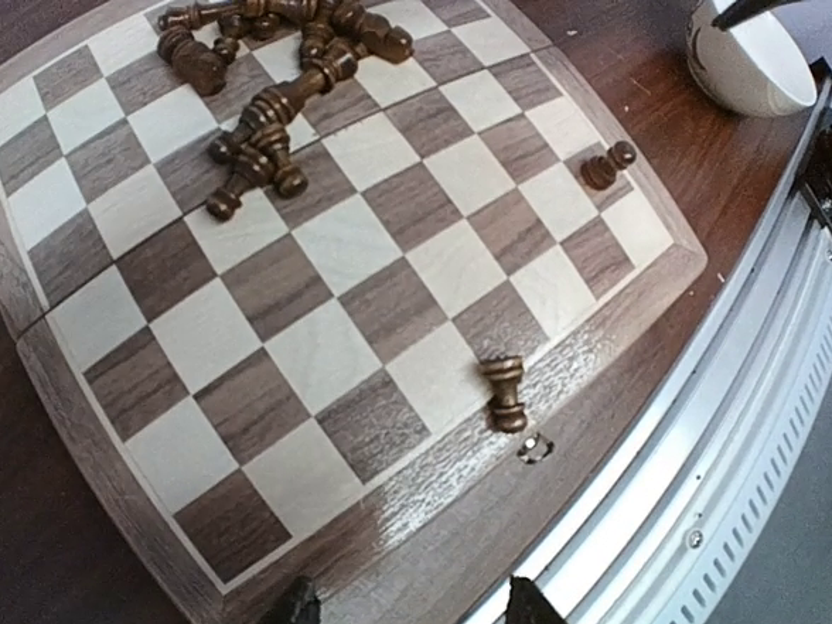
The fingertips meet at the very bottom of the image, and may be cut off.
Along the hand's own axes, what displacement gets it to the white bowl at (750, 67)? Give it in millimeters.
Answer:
Right 218 millimeters / up 167 millimeters / forward 212 millimeters.
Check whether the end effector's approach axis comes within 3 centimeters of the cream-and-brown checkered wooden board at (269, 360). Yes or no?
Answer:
No.
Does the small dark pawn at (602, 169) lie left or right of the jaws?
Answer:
Right.
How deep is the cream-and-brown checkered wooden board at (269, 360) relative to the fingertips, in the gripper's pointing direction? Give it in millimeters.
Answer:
About 80 millimeters.
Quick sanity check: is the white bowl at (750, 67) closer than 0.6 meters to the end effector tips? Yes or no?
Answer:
Yes.
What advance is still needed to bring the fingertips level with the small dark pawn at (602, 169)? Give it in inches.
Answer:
About 5.8 inches.
